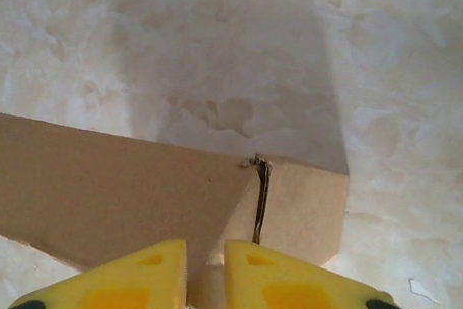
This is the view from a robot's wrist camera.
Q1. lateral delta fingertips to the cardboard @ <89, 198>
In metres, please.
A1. 0.039 m to the left

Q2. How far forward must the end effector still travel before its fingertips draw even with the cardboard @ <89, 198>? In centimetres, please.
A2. 4.0 cm

